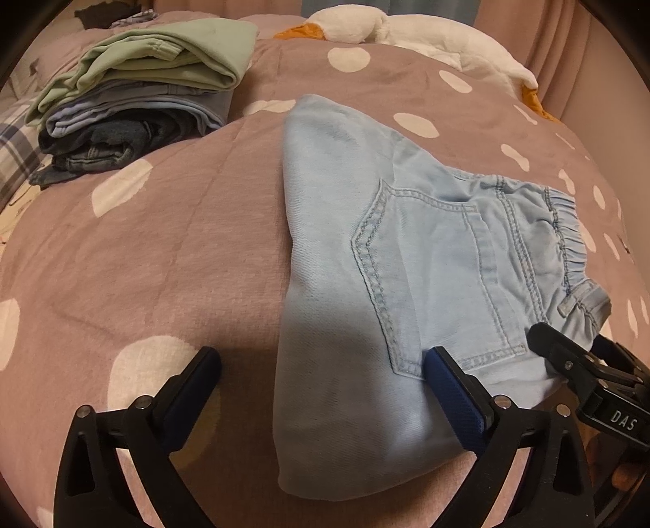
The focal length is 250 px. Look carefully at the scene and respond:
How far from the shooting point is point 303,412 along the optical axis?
0.07 meters

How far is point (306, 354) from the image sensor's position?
79 millimetres

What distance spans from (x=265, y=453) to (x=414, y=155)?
0.621 feet

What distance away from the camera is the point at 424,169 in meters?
0.15

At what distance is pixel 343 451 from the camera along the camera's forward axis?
0.07 metres

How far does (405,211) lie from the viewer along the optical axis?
0.412 feet

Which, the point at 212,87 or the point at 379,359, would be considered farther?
the point at 212,87

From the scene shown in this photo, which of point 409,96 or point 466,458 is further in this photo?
point 409,96

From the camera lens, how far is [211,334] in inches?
4.29

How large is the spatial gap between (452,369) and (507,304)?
77 millimetres

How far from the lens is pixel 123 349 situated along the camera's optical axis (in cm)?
9.4

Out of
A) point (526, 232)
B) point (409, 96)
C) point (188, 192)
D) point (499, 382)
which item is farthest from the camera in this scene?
point (409, 96)

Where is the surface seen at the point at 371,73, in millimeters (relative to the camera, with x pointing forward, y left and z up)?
(285, -72, 312)

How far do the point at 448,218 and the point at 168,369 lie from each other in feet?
0.58

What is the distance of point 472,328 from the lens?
11.5cm

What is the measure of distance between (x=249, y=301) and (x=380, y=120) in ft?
0.86

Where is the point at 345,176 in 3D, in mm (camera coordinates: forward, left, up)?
(108, -10, 46)

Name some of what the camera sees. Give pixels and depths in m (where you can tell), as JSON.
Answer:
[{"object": "white plush toy", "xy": [406, 36]}, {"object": "bedspread", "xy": [142, 260], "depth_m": 0.123}]
